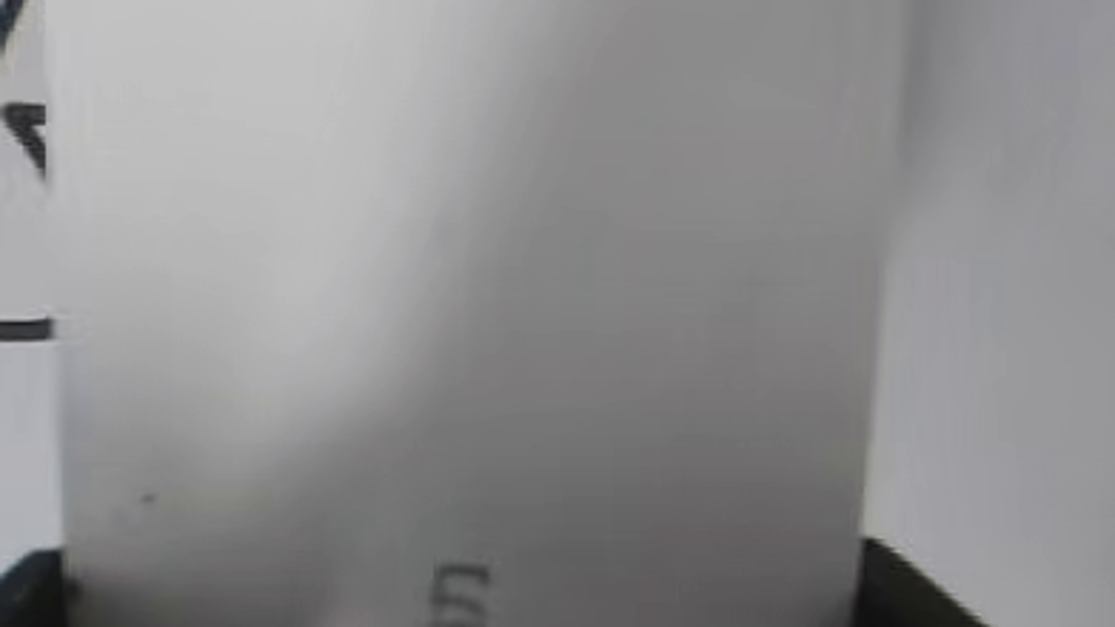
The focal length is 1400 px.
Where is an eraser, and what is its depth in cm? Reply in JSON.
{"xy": [474, 283], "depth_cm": 9.6}
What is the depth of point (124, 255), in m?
0.097
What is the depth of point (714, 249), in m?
0.096
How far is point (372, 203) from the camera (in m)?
0.095
